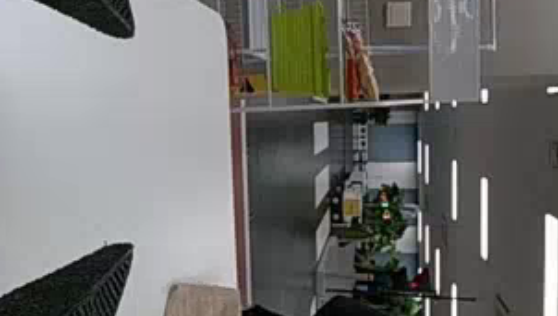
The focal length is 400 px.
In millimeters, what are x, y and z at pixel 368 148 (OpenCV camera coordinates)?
(1875, -197, 8301)

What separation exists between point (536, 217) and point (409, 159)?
154.63 inches

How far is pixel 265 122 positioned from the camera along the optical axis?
12.645 feet

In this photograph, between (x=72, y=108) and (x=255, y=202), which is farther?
(x=255, y=202)

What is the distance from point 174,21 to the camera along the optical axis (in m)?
0.49

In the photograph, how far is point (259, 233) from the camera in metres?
3.66

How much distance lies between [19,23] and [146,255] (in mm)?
256

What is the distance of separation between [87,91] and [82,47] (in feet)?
0.12

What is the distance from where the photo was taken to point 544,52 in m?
1.86

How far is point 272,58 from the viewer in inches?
60.53

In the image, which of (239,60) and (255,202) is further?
(255,202)

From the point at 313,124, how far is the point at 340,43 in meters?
5.23

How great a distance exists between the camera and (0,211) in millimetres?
272

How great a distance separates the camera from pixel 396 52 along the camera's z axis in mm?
1944

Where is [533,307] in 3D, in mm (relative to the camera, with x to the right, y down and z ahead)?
(2773, 1635, 4299)

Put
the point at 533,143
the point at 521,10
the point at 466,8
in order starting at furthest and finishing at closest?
1. the point at 533,143
2. the point at 521,10
3. the point at 466,8

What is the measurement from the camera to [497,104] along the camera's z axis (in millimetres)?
5342

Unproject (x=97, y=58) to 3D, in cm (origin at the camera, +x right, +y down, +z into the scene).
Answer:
(-16.2, -8.9, 35.8)

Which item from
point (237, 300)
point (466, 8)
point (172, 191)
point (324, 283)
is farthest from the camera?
point (324, 283)

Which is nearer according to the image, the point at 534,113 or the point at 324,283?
the point at 534,113

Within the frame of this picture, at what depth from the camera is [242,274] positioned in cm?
322.0

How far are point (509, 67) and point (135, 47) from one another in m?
2.00

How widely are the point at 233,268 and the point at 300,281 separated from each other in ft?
16.55
